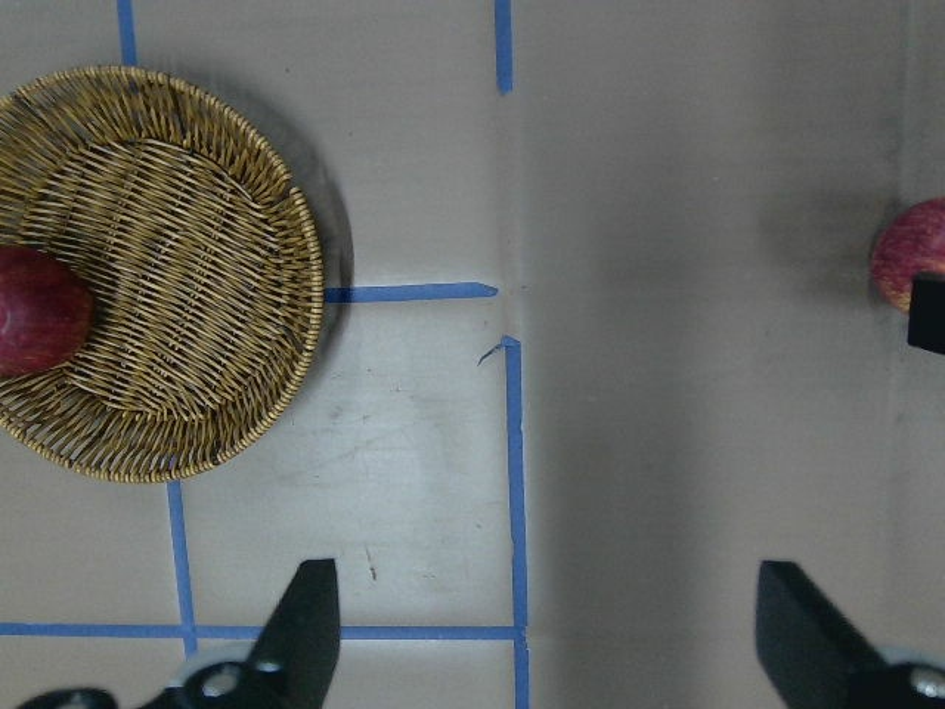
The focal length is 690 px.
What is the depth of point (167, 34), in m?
0.420
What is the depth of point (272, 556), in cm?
47.1
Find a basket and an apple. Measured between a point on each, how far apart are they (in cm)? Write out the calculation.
Basket: pixel (136, 177), depth: about 42.9 cm
Apple: pixel (45, 299), depth: about 40.3 cm
Difference across the image: about 8.8 cm
Depth difference = 42.9 - 40.3 = 2.6 cm
Total distance = sqrt(difference across the image^2 + depth difference^2) = sqrt(8.8^2 + 2.6^2) = 9.2 cm
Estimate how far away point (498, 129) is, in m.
0.418
